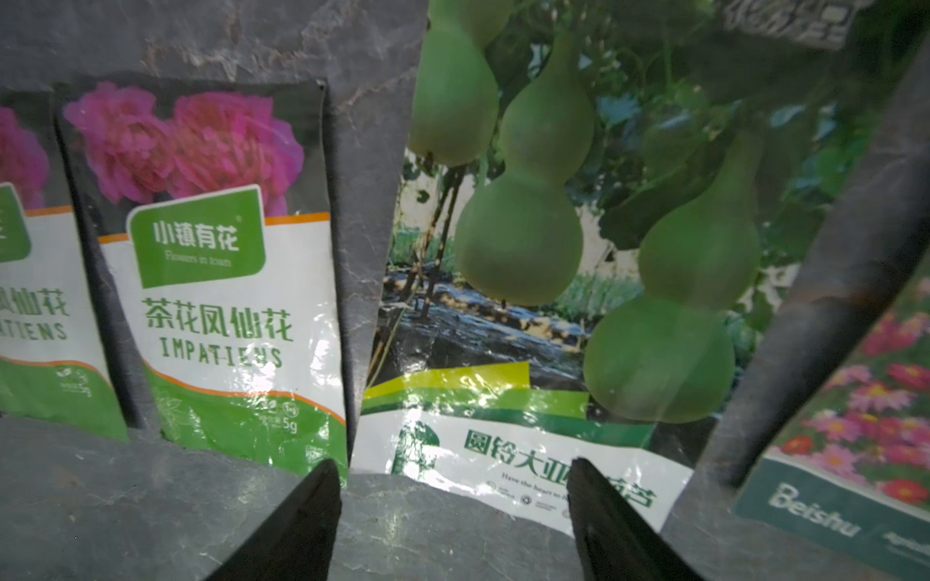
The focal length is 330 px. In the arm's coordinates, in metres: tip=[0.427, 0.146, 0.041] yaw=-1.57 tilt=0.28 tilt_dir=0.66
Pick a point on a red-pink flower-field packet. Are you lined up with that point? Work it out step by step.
Red-pink flower-field packet: pixel (838, 485)
Where the gripper would land: (470, 418)
Error right in the image ≈ 0.120 m
Error up in the image ≈ -0.009 m
Image right, in the arm's axes = (cos(yaw), sin(yaw)) = (cos(-1.57), sin(-1.57)) = (0.001, -1.000)
Image up, in the arm's axes = (-sin(yaw), cos(yaw)) = (1.000, 0.001)
Move = error right × image right + error up × image up = 0.120 × (0.001, -1.000) + (-0.009) × (1.000, 0.001) = (-0.009, -0.120) m
Goal = tip + move = (0.427, 0.146) + (-0.009, -0.120) = (0.418, 0.026) m
Distance to move = √((-0.009)² + (-0.120)²) = 0.120 m
Lined up (within 0.02 m)? 0.120 ≥ 0.02, so no
